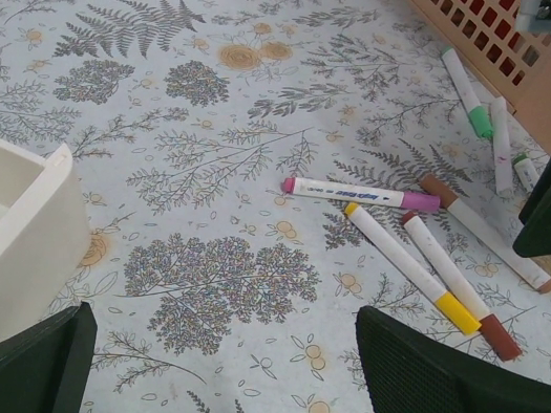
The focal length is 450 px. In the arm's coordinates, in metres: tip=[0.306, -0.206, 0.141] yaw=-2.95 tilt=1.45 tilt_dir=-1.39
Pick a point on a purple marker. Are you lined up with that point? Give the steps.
Purple marker: at (305, 187)
Where the gripper would land, going straight down: (197, 411)
Gap right in the image ~ 0.075 m
Gap up in the image ~ 0.166 m
Image right, in the arm's axes = (cos(yaw), sin(yaw)) = (cos(-2.95), sin(-2.95)) = (-0.982, -0.190)
Image up, in the arm's axes = (-sin(yaw), cos(yaw)) = (0.190, -0.982)
Move = gap right * image right + gap up * image up = 0.075 * (-0.982, -0.190) + 0.166 * (0.190, -0.982) = (-0.042, -0.177) m
New position = tip + move = (0.306, -0.206) + (-0.042, -0.177) = (0.264, -0.383) m
Length of the move = sqrt((-0.042)**2 + (-0.177)**2) = 0.182 m
Lined up (within 0.02 m)? 0.182 >= 0.02, so no
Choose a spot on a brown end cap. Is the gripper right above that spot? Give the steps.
Brown end cap: at (496, 335)
Where the gripper would land, going straight down: (197, 411)
Gap right in the image ~ 0.195 m
Gap up in the image ~ 0.052 m
Image right, in the arm's axes = (cos(yaw), sin(yaw)) = (cos(-2.95), sin(-2.95)) = (-0.982, -0.190)
Image up, in the arm's axes = (-sin(yaw), cos(yaw)) = (0.190, -0.982)
Move = gap right * image right + gap up * image up = 0.195 * (-0.982, -0.190) + 0.052 * (0.190, -0.982) = (-0.182, -0.088) m
New position = tip + move = (0.306, -0.206) + (-0.182, -0.088) = (0.124, -0.294) m
Length of the move = sqrt((-0.182)**2 + (-0.088)**2) = 0.202 m
Lined up (within 0.02 m)? 0.202 >= 0.02, so no
